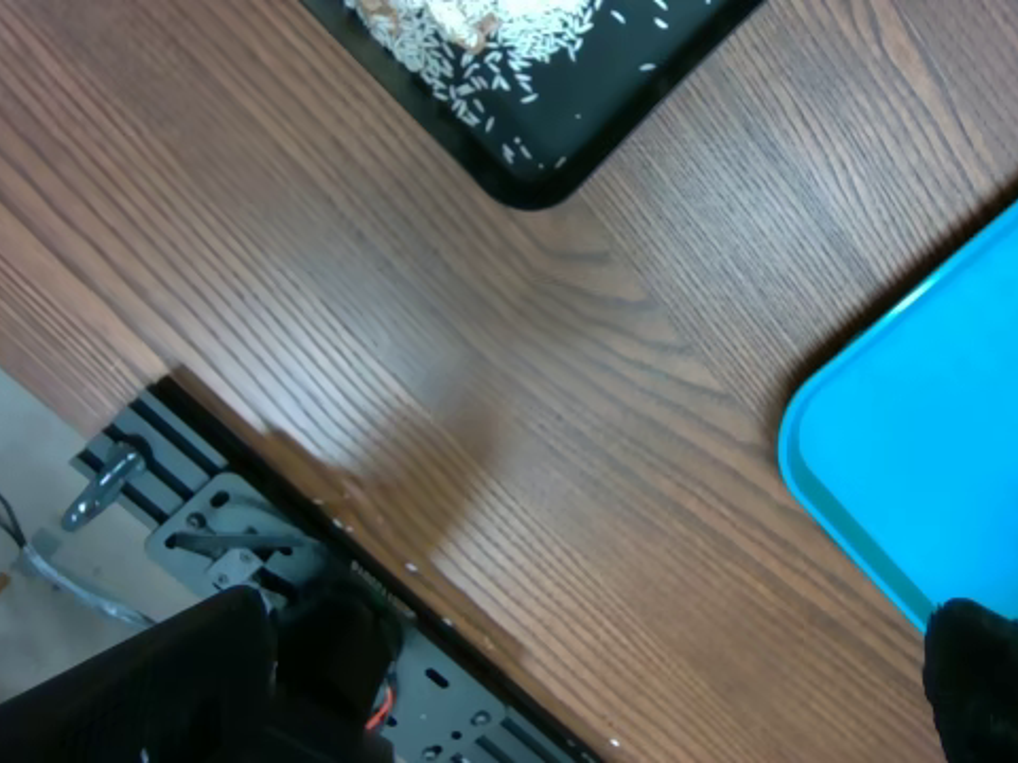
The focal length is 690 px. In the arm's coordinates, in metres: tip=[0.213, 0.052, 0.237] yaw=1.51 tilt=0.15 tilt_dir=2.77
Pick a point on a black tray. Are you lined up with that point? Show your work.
Black tray: at (537, 85)
Where the gripper would land: (580, 291)
Offset right in the picture ~ -0.019 m
Offset up in the picture ~ 0.092 m
Picture right, in the arm's axes = (cos(yaw), sin(yaw)) = (cos(1.51), sin(1.51)) = (0.061, 0.998)
Picture up, in the arm's axes = (-sin(yaw), cos(yaw)) = (-0.998, 0.061)
Move = offset right * picture right + offset up * picture up = -0.019 * (0.061, 0.998) + 0.092 * (-0.998, 0.061) = (-0.093, -0.013) m
Target = tip + move = (0.213, 0.052) + (-0.093, -0.013) = (0.120, 0.039) m
Length of the move = sqrt((-0.093)**2 + (-0.013)**2) = 0.094 m
Lined up (within 0.02 m)? 0.094 >= 0.02, so no
